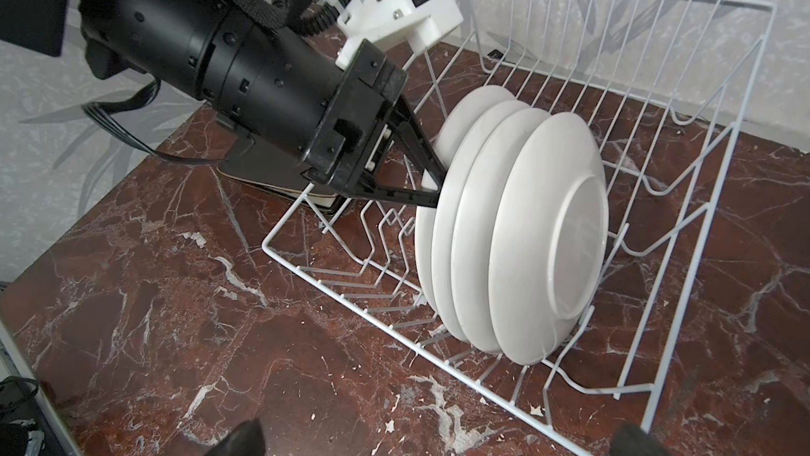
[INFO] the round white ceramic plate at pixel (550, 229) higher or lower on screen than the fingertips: higher
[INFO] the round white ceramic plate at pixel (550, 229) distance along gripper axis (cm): 15.9
